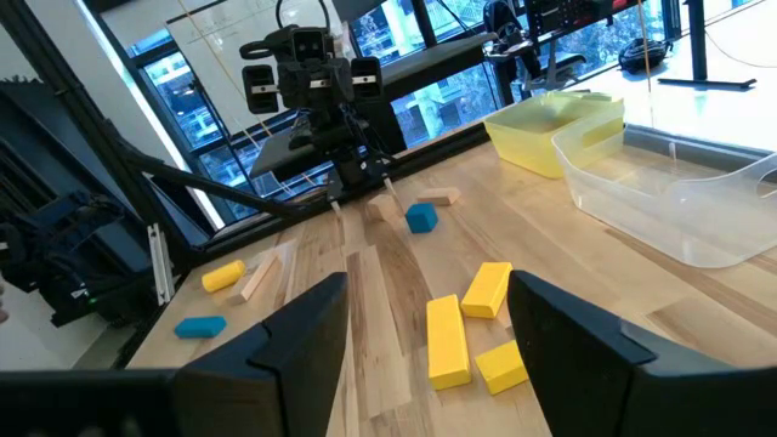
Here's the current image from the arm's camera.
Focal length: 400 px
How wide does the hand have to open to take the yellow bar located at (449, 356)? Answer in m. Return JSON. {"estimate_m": 0.030}
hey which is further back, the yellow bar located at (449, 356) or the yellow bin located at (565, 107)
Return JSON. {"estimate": "yellow bin"}
